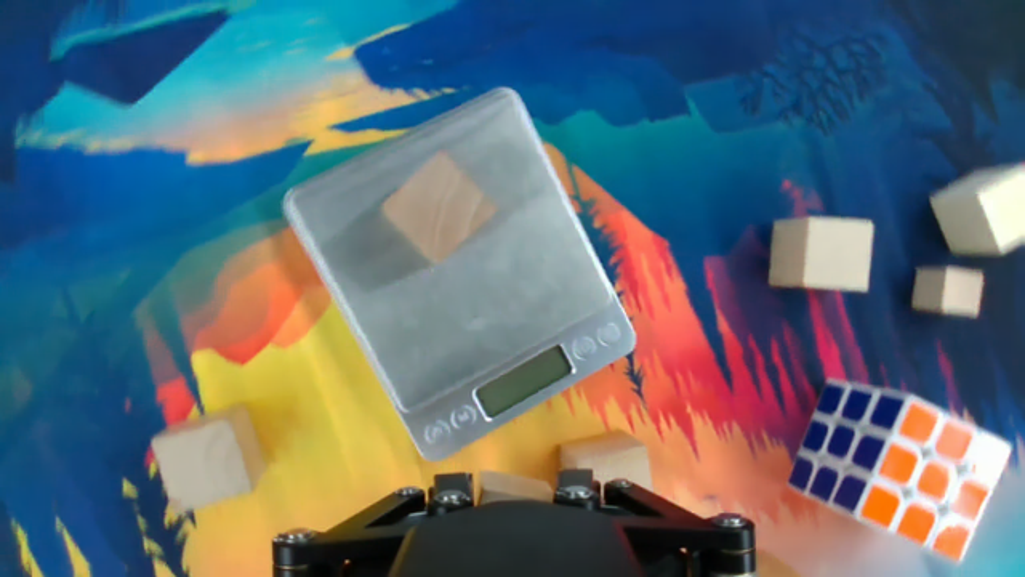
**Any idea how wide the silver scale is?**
Approximately 0.103 metres

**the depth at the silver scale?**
Approximately 0.303 metres

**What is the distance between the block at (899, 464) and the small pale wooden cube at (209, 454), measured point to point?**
Approximately 0.268 metres

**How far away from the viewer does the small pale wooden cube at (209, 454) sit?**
Approximately 0.271 metres

